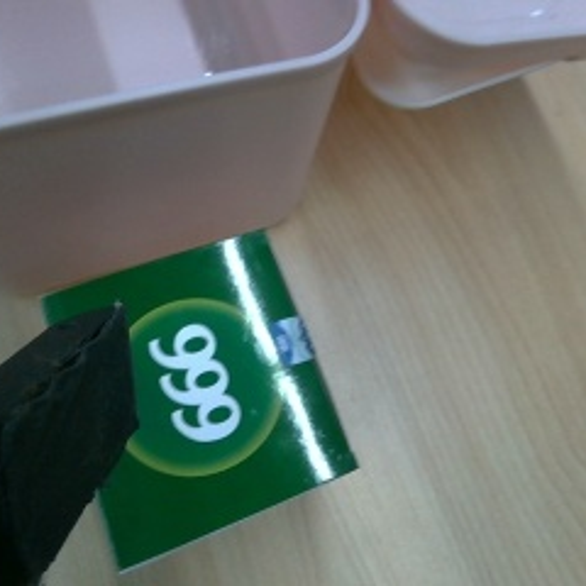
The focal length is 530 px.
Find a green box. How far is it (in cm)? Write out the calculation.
Pixel: (235, 445)
Endpoints: (143, 268), (239, 518)
Apparent size = √((239 − 143)² + (518 − 268)²) = 268 px
Real size ≈ 8.4 cm
Depth = focal length × real size ÷ apparent size = 530 × 8.4 ÷ 268 = 16.6 cm
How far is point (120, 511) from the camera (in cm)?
15.3
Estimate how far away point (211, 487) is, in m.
0.157
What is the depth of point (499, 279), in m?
0.279
